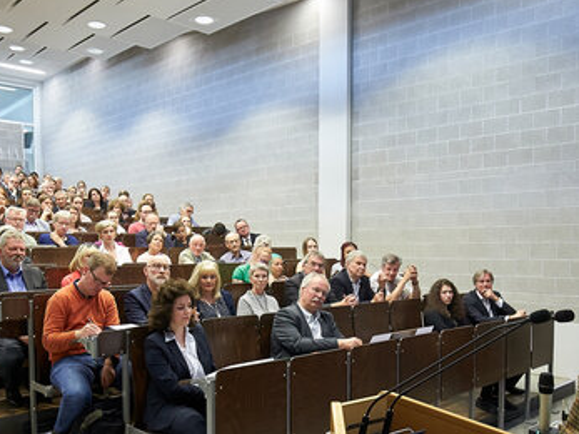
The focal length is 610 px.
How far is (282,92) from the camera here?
8.89 meters

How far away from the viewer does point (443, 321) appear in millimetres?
5016

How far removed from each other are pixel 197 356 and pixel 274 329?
0.58m

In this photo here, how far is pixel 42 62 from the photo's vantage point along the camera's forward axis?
1225 cm

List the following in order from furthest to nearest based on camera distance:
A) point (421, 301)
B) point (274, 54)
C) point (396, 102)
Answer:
point (274, 54) > point (396, 102) > point (421, 301)

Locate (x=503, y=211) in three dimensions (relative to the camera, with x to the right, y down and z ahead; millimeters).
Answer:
(2235, -37, 6607)

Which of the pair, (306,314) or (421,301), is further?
(421,301)

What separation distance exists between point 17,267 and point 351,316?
239cm

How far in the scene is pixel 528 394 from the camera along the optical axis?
15.8ft

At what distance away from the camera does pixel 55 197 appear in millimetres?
8543

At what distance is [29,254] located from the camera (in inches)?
199

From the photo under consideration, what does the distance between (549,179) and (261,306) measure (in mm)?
3533

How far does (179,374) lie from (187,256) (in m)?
2.61

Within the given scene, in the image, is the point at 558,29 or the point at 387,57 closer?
the point at 558,29

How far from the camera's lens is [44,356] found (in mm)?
3641

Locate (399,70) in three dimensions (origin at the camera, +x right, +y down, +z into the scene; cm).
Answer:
(129, -171, 757)

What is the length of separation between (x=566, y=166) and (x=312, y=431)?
4.41m

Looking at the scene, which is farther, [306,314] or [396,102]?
[396,102]

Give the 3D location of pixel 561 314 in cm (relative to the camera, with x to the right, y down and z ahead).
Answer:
(95, 35, 218)

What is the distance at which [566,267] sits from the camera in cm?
611

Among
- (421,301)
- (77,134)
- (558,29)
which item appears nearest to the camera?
(421,301)

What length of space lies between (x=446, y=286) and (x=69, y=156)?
10057 millimetres

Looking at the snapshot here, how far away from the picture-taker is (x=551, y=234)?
6237mm
